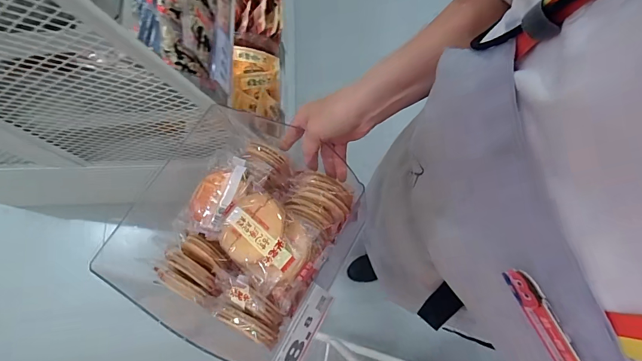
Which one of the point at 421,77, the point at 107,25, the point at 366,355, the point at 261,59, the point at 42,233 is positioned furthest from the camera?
the point at 42,233

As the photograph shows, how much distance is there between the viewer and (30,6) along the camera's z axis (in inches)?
15.05

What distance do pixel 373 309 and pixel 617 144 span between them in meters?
1.140

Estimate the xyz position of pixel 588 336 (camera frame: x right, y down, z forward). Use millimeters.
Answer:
(165, 96, 222)

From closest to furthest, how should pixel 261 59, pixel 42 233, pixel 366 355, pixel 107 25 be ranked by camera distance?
pixel 107 25, pixel 261 59, pixel 366 355, pixel 42 233

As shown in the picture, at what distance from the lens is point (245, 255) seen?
401 mm

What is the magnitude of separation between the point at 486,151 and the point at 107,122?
67.0 cm

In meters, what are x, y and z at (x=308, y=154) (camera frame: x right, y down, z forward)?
(-0.015, -0.031, 0.426)

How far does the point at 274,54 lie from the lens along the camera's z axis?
88.0 cm

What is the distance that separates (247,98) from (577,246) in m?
0.655

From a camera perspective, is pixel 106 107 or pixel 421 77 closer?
pixel 421 77

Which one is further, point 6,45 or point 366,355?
point 366,355

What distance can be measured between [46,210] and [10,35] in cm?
111.7

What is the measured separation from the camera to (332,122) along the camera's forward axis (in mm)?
388

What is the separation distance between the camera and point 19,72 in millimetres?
510

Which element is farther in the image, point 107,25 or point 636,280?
point 107,25

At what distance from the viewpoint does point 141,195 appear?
1.286 m

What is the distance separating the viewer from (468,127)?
26.6 centimetres

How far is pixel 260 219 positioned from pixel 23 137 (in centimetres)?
60.1

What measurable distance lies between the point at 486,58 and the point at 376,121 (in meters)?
0.154

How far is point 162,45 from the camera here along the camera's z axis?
1.819 feet

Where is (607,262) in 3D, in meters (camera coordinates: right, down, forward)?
(0.162, 0.047, 0.204)

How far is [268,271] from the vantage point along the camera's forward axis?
1.294 ft
